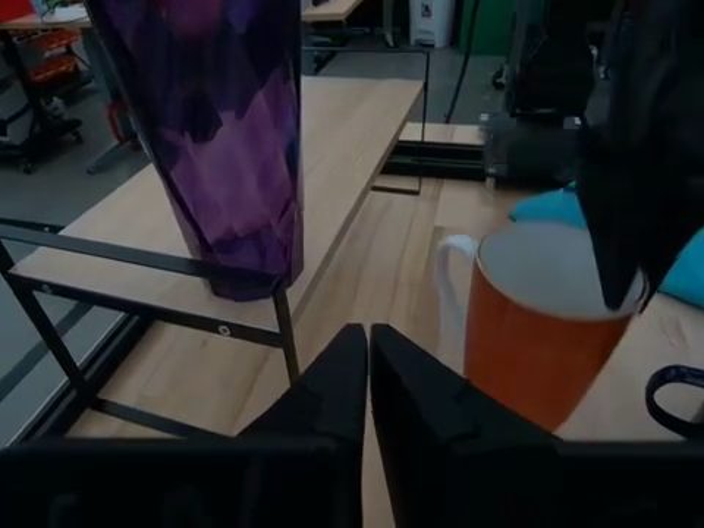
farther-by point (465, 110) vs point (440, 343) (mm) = 2641
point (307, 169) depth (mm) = 382
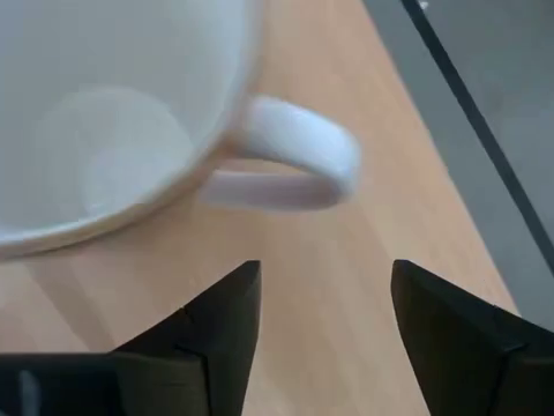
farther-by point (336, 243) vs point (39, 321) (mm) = 61
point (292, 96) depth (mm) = 366
